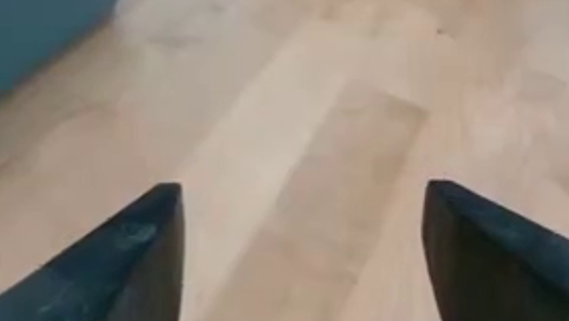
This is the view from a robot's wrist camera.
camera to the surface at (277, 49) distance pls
404 millimetres
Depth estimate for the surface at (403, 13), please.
467 millimetres
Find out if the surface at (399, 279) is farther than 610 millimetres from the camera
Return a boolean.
false
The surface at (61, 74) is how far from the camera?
349 millimetres
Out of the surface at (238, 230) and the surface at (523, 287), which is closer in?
the surface at (523, 287)
